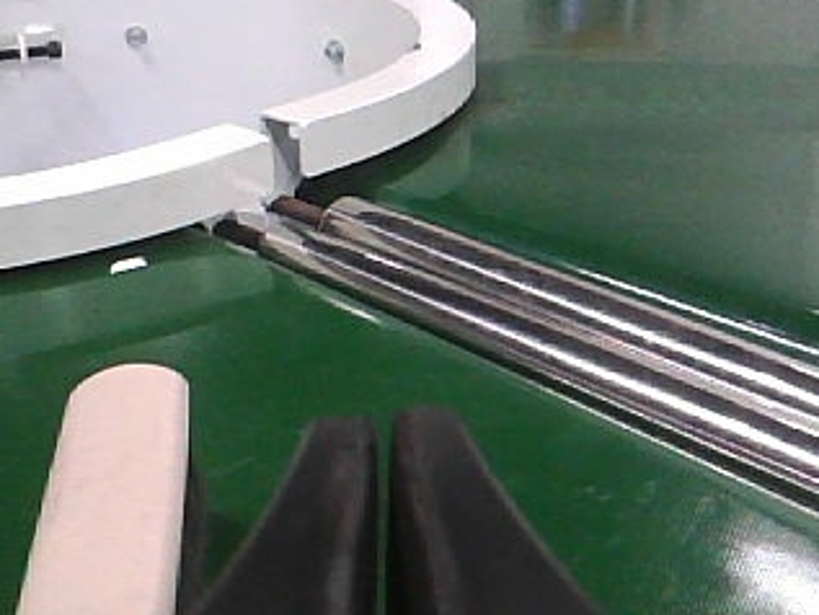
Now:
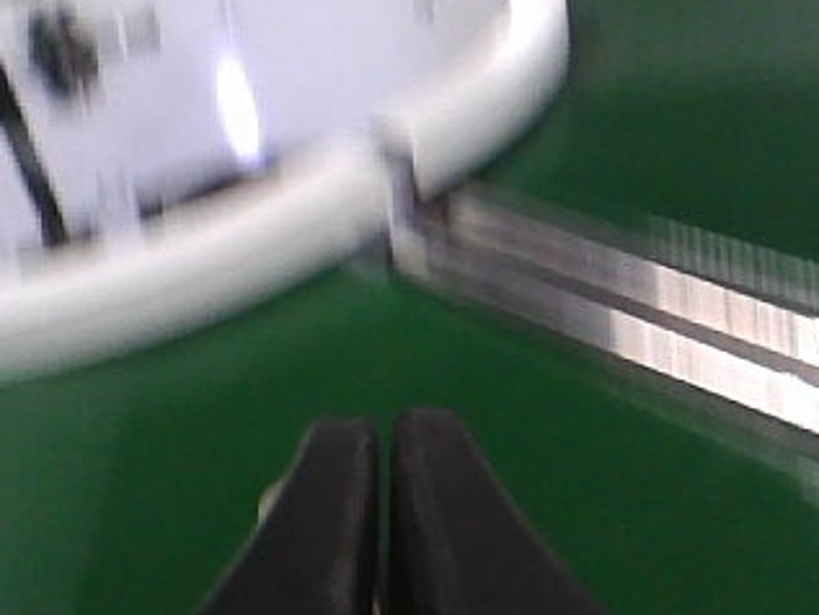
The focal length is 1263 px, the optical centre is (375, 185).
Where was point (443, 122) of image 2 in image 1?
[337, 123]
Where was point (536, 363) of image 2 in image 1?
[396, 327]
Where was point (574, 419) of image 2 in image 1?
[428, 377]
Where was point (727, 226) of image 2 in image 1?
[608, 239]
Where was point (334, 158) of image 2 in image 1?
[218, 127]
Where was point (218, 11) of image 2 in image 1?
[126, 38]
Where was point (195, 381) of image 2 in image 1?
[29, 310]
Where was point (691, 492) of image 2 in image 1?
[540, 446]
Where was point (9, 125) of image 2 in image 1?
out of view
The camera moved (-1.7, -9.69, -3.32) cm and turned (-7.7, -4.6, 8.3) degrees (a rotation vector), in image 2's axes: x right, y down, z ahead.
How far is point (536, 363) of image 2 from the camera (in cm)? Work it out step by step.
In image 1: (396, 327)
Lens distortion: small
Without the rotation = (396, 327) rotated by (7.7, 4.6, -8.3) degrees = (505, 146)
Shift in y = 146 - 363 = -217 px
Pixels from centre = 146 - 185 = -39 px
Depth = (focal length · move down - pixels from centre · move ahead) / shift = (1263 · (-9.69) - (-39) · (-3.32)) / (-217) = (-12238.47 - 129.48) / (-217) = -12367.95 / (-217) = 57.0 cm
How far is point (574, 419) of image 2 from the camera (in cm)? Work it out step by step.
In image 1: (428, 377)
Lens distortion: small
Without the rotation = (428, 377) rotated by (7.7, 4.6, -8.3) degrees = (544, 190)
Shift in y = 190 - 419 = -229 px
Pixels from centre = 190 - 185 = 5 px
Depth = (focal length · move down - pixels from centre · move ahead) / shift = (1263 · (-9.69) - 5 · (-3.32)) / (-229) = (-12238.47 - (-16.6)) / (-229) = -12221.87 / (-229) = 53.4 cm
